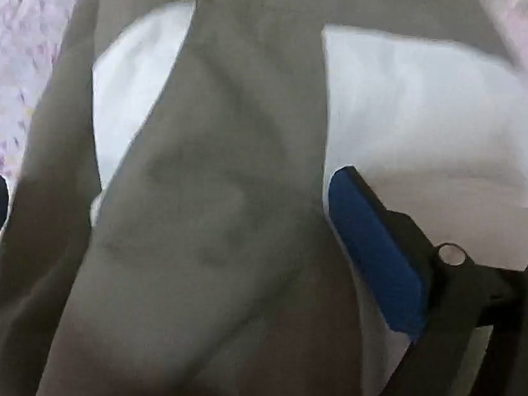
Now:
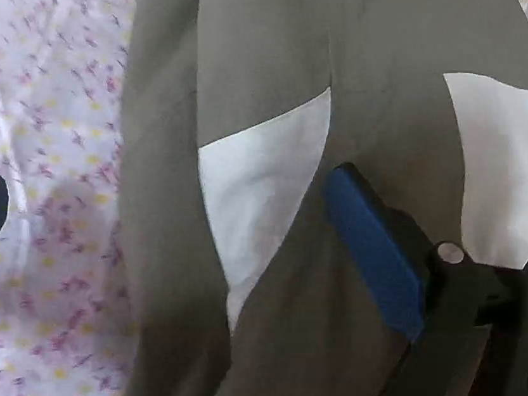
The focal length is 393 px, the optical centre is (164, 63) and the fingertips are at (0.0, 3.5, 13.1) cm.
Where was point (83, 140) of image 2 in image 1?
[25, 97]
